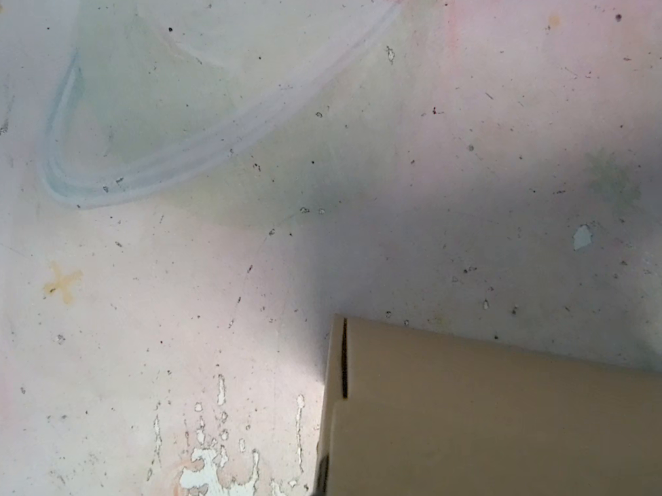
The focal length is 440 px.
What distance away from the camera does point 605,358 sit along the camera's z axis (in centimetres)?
24.0

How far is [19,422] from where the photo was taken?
259 millimetres

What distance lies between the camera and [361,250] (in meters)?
0.244

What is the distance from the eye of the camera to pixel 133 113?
0.247 metres

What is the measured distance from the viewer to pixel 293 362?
249mm

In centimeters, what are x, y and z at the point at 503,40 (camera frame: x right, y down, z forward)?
(9.1, -10.2, 23.5)

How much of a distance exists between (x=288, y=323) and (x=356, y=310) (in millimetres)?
39

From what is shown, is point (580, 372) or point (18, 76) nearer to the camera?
point (580, 372)

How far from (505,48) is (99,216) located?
23.9 centimetres

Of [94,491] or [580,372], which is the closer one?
[580,372]

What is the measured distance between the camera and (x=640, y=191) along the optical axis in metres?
0.235

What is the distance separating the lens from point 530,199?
23.8cm

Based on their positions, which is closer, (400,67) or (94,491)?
(400,67)

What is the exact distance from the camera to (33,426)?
0.259 metres

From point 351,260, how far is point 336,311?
2.8 cm

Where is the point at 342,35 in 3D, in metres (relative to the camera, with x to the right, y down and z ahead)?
(0.006, -0.106, 0.239)

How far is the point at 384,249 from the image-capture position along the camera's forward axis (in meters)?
0.243

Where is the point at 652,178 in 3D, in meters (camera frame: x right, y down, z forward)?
(0.171, -0.034, 0.234)

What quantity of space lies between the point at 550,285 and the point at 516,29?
0.129 m

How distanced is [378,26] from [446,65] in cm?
4.1

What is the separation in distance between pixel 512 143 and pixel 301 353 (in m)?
0.157
